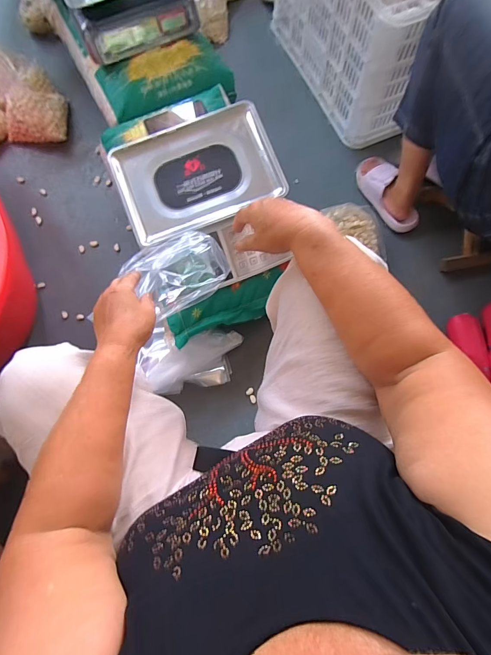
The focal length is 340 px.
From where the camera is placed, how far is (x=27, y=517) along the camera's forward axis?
31.0 cm

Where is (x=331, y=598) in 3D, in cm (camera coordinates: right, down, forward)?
(5.2, 16.4, 18.8)

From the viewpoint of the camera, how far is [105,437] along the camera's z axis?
0.359 meters

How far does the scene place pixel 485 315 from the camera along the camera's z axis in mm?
851

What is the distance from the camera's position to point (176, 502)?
0.316 meters

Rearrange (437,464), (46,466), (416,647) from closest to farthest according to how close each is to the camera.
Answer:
(416,647) → (437,464) → (46,466)

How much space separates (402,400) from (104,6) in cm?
117.2

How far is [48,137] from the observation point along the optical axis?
105.4 cm

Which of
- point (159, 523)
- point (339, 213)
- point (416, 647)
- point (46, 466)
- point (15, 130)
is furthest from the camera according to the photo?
point (15, 130)

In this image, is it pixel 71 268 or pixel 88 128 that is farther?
pixel 88 128

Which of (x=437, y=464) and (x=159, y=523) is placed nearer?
(x=437, y=464)

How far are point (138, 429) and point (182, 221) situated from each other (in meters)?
0.462

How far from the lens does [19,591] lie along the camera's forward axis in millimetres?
252

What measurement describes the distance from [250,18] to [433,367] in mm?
1424

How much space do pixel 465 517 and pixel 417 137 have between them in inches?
34.55

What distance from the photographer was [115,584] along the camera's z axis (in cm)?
26.7

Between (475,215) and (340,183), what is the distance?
404 millimetres

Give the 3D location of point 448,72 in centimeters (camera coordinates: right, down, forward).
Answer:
(40.9, -50.6, 72.6)

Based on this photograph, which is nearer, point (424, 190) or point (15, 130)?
point (424, 190)

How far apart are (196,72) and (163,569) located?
116.4cm

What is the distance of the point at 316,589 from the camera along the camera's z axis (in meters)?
0.197

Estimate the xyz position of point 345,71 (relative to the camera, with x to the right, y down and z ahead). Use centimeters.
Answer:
(26.8, -67.8, 96.9)

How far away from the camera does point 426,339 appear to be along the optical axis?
0.352 meters
